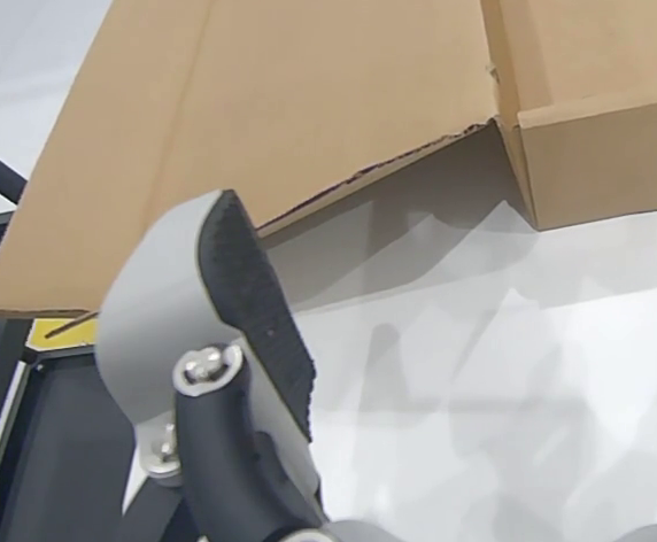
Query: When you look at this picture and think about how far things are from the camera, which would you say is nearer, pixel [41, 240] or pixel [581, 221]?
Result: Pixel [581, 221].
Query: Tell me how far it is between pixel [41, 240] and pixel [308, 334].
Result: ~15.1 centimetres.
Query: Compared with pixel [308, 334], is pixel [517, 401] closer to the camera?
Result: Yes.
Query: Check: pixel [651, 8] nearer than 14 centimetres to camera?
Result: No.
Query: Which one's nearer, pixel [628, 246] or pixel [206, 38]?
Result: Pixel [628, 246].
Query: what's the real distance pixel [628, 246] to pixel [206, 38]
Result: ~29.4 centimetres.
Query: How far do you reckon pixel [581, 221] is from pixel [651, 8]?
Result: ~13.9 centimetres.
